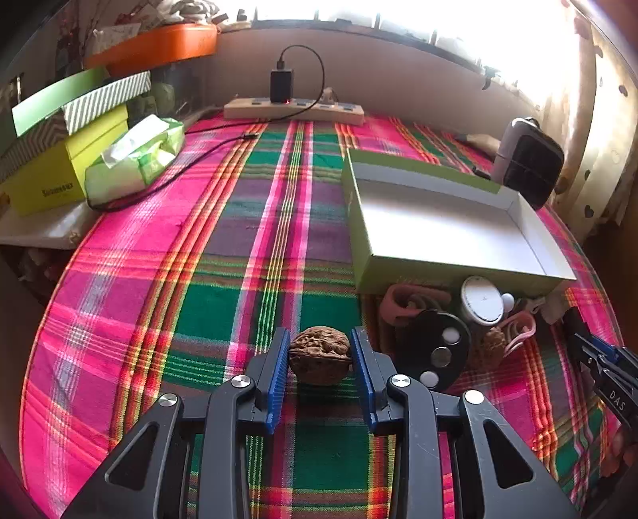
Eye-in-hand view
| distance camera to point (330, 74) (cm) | 42.2 |
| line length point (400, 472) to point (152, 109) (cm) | 56.3 |
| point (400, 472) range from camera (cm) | 4.2 |
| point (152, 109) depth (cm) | 31.2 |
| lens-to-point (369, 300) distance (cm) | 15.3 |
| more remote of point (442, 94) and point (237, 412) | point (442, 94) |
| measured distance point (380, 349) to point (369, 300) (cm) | 3.4 |
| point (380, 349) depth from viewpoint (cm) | 13.3 |
